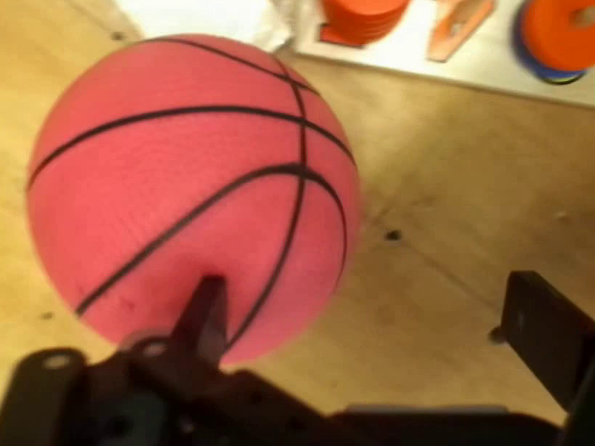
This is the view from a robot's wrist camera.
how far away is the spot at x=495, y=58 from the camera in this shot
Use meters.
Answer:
0.234 m
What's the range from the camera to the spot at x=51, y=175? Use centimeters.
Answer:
14.9 cm
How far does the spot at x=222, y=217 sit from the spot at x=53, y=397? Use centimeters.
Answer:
6.6 cm
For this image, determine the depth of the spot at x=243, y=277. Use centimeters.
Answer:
15.2 cm
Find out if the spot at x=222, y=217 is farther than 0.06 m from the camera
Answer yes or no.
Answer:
Yes
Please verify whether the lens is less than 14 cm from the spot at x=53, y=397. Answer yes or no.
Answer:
Yes
